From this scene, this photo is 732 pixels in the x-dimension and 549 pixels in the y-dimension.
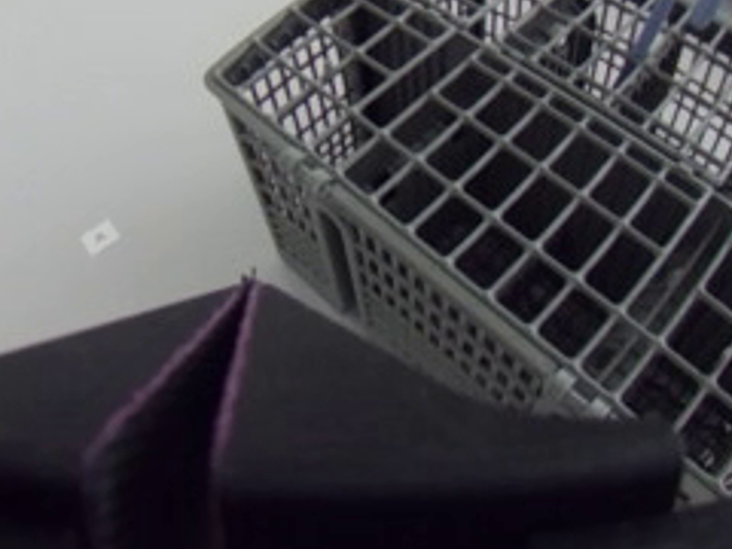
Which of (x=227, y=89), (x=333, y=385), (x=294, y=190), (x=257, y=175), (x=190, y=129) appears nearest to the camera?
(x=333, y=385)

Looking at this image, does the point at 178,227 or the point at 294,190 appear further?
the point at 178,227

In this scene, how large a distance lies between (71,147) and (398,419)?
36.6 cm

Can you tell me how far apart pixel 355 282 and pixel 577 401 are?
0.12m

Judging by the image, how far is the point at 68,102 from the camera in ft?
1.27

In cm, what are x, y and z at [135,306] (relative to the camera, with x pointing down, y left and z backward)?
(1.8, 10.8, -31.7)

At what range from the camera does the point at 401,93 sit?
0.24 m

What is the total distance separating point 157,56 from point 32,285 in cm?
16.6

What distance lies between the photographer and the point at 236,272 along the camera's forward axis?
323 mm

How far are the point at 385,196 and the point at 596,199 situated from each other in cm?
6.3

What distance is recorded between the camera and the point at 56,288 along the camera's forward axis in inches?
12.77

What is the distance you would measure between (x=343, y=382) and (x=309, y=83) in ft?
0.60

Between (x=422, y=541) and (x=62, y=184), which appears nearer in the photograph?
(x=422, y=541)

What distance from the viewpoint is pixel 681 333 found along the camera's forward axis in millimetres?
175

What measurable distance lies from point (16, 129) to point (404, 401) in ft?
1.30

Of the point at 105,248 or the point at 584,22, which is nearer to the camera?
the point at 584,22

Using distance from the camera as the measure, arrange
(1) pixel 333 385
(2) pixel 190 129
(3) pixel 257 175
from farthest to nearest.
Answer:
(2) pixel 190 129
(3) pixel 257 175
(1) pixel 333 385

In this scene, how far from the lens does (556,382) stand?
0.552 feet

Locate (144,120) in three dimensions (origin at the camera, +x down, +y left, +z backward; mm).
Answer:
(-86, 126, -374)

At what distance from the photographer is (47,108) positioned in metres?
0.39

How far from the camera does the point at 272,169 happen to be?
0.24 meters

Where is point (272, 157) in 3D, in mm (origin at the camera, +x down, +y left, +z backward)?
(-39, 31, -228)

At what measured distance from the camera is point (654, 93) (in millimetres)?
219
